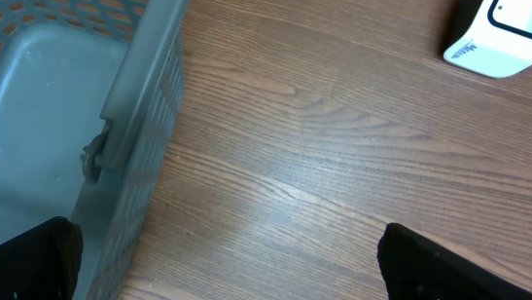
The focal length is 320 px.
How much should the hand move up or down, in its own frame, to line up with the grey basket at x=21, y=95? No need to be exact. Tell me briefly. You'd move 7cm down.
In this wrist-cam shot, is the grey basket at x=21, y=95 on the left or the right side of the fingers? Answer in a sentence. With respect to the fingers, the grey basket at x=21, y=95 is located on the left.
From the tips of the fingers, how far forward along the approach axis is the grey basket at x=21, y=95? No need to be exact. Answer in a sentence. The forward distance from the fingertips along the tool axis to the grey basket at x=21, y=95 is 30cm.
